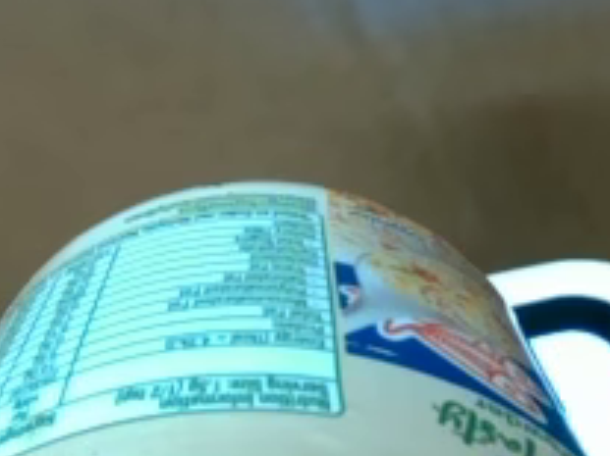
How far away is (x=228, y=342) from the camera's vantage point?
2.98 inches

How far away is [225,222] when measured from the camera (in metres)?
0.095

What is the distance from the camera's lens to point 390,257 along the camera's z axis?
95mm

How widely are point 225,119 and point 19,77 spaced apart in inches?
2.01

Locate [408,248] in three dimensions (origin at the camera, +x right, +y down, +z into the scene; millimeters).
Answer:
(11, 2, 100)

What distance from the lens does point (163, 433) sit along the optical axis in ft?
0.217

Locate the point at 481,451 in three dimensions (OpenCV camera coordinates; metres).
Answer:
(0.013, 0.016, 0.070)

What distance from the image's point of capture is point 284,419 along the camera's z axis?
0.067 m

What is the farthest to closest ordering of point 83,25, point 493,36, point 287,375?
point 83,25 > point 493,36 > point 287,375

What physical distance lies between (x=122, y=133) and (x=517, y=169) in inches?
3.76

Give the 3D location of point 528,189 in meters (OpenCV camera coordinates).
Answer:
(0.051, -0.009, 0.223)

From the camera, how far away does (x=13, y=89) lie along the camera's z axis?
231 millimetres

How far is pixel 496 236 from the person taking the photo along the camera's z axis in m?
0.240

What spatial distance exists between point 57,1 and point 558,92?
0.348ft

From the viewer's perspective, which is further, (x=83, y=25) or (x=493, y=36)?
(x=83, y=25)

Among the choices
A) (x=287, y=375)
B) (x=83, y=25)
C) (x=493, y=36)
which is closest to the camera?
(x=287, y=375)

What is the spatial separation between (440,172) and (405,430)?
0.159 meters

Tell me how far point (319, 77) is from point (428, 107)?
0.95 inches

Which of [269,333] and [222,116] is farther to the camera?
[222,116]

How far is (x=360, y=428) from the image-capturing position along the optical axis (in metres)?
0.068

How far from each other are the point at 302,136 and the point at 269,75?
0.021 m

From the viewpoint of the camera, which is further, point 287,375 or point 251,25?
point 251,25

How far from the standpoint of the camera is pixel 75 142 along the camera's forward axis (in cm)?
24.4
